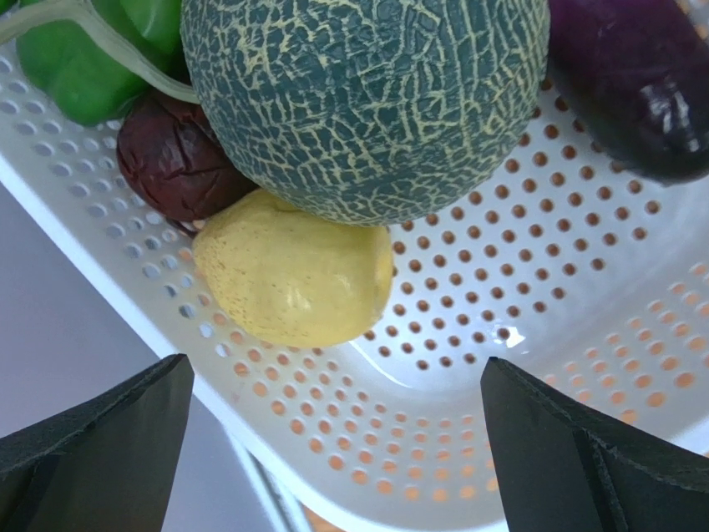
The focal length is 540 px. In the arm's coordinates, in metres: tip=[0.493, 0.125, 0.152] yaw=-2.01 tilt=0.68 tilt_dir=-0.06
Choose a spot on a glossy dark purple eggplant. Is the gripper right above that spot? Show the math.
Glossy dark purple eggplant: pixel (645, 82)
Spot straight below the gripper: (415, 281)
Offset right in the picture ≈ 0.084 m
Offset up in the picture ≈ 0.085 m
Picture right, in the arm's axes = (cos(yaw), sin(yaw)) = (cos(-2.01), sin(-2.01)) = (-0.425, -0.905)
Picture up, in the arm's axes = (-sin(yaw), cos(yaw)) = (0.905, -0.425)
Move = offset right · picture right + offset up · picture up = 0.084 · (-0.425, -0.905) + 0.085 · (0.905, -0.425) = (0.041, -0.112) m
Target = tip + move = (0.493, 0.125) + (0.041, -0.112) = (0.534, 0.013) m
Length of the move = √(0.041² + (-0.112)²) = 0.119 m
Lined up (within 0.02 m)? 0.119 ≥ 0.02, so no
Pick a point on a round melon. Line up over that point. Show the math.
Round melon: pixel (363, 100)
Spot straight below the gripper: (415, 281)
Offset right in the picture ≈ 0.003 m
Offset up in the picture ≈ 0.072 m
Picture right, in the arm's axes = (cos(yaw), sin(yaw)) = (cos(-2.01), sin(-2.01)) = (-0.425, -0.905)
Picture up, in the arm's axes = (-sin(yaw), cos(yaw)) = (0.905, -0.425)
Move = offset right · picture right + offset up · picture up = 0.003 · (-0.425, -0.905) + 0.072 · (0.905, -0.425) = (0.064, -0.033) m
Target = tip + move = (0.493, 0.125) + (0.064, -0.033) = (0.557, 0.092) m
Length of the move = √(0.064² + (-0.033)²) = 0.072 m
Lined up to begin with (within 0.02 m)? 0.072 ≥ 0.02, so no
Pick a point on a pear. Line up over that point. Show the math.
Pear: pixel (294, 270)
Spot straight below the gripper: (415, 281)
Offset right in the picture ≈ -0.034 m
Offset up in the picture ≈ 0.017 m
Picture right, in the arm's axes = (cos(yaw), sin(yaw)) = (cos(-2.01), sin(-2.01)) = (-0.425, -0.905)
Picture up, in the arm's axes = (-sin(yaw), cos(yaw)) = (0.905, -0.425)
Move = offset right · picture right + offset up · picture up = -0.034 · (-0.425, -0.905) + 0.017 · (0.905, -0.425) = (0.030, 0.024) m
Target = tip + move = (0.493, 0.125) + (0.030, 0.024) = (0.523, 0.149) m
Length of the move = √(0.030² + 0.024²) = 0.038 m
Lined up to begin with (within 0.02 m)? 0.038 ≥ 0.02, so no
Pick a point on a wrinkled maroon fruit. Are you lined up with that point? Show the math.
Wrinkled maroon fruit: pixel (174, 156)
Spot straight below the gripper: (415, 281)
Offset right in the picture ≈ -0.089 m
Offset up in the picture ≈ 0.059 m
Picture right, in the arm's axes = (cos(yaw), sin(yaw)) = (cos(-2.01), sin(-2.01)) = (-0.425, -0.905)
Picture up, in the arm's axes = (-sin(yaw), cos(yaw)) = (0.905, -0.425)
Move = offset right · picture right + offset up · picture up = -0.089 · (-0.425, -0.905) + 0.059 · (0.905, -0.425) = (0.091, 0.055) m
Target = tip + move = (0.493, 0.125) + (0.091, 0.055) = (0.584, 0.180) m
Length of the move = √(0.091² + 0.055²) = 0.106 m
Lined up (within 0.02 m)? 0.106 ≥ 0.02, so no
